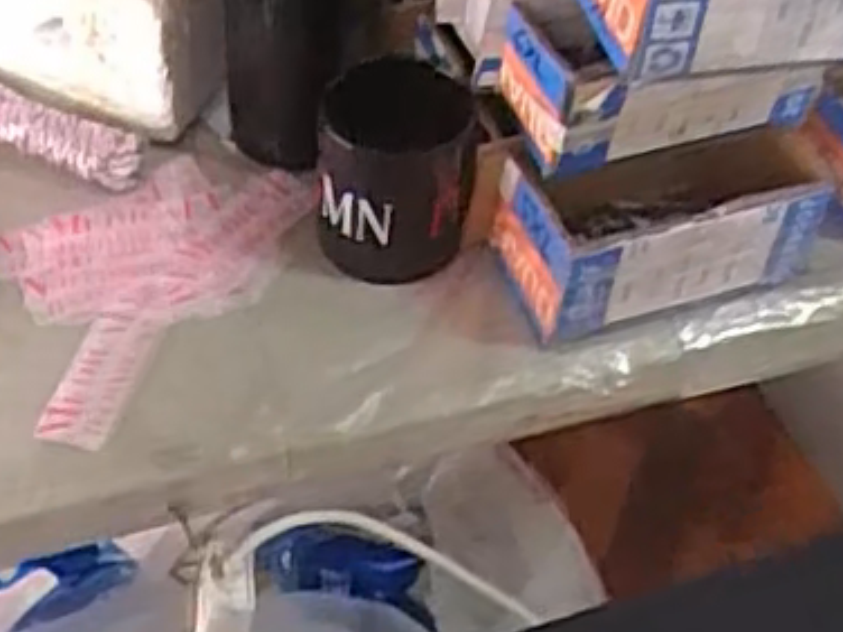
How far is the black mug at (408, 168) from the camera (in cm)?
69.1
